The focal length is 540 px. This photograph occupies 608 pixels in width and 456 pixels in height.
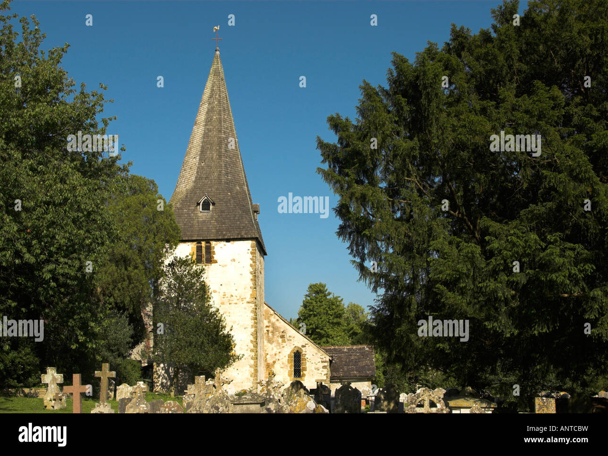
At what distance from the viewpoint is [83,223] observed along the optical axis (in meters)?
17.5

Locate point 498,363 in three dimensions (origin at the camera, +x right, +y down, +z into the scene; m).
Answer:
(5.50, 3.83, 15.42)

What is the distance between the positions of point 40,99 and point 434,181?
13.6m

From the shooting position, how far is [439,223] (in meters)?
14.7

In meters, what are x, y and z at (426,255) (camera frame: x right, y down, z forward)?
(3.37, 0.74, 14.94)

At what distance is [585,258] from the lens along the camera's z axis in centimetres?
1148

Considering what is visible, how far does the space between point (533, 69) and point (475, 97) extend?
1641 millimetres

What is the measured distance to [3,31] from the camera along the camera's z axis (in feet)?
64.7

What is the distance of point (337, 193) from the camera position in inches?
633

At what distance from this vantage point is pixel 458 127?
45.5 ft

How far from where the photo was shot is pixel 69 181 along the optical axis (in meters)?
17.1

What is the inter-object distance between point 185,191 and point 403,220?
20035 millimetres

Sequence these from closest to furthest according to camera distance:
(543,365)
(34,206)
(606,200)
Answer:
(606,200) < (543,365) < (34,206)

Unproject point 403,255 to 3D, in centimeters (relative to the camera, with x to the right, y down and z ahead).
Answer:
(282, 77, 1540)

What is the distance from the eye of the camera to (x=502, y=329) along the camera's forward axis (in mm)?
12303

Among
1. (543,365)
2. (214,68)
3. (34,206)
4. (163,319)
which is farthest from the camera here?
(214,68)

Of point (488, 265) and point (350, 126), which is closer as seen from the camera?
point (488, 265)

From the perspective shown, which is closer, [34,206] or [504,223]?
[504,223]

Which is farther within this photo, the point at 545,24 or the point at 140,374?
the point at 140,374

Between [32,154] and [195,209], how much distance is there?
13.9 meters

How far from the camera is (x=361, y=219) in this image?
15572 mm

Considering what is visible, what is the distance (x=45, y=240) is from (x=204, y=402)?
821 cm
